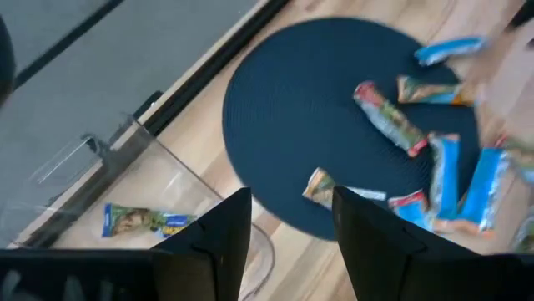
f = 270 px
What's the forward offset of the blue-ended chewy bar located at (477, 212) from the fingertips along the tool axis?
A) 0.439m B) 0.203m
B) 0.203m

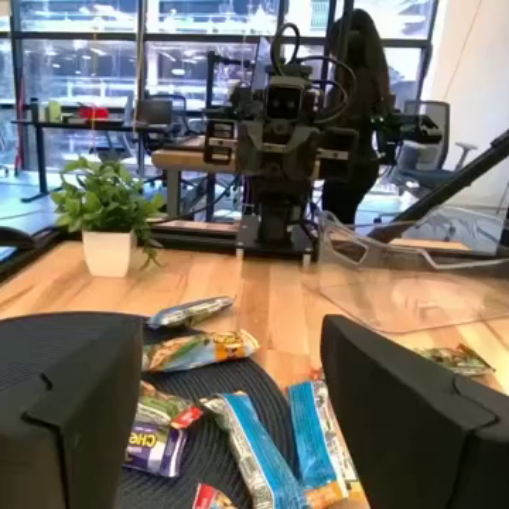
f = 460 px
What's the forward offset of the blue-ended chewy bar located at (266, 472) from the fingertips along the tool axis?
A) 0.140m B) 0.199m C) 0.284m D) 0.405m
A) 0.140m

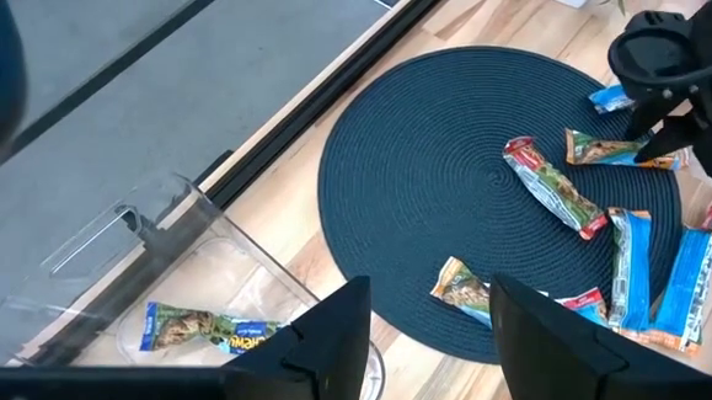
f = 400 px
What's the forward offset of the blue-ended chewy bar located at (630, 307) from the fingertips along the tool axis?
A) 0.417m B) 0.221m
B) 0.221m

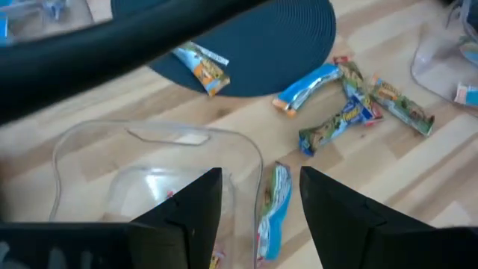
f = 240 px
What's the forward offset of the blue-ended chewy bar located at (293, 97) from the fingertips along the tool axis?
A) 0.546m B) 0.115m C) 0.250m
C) 0.250m

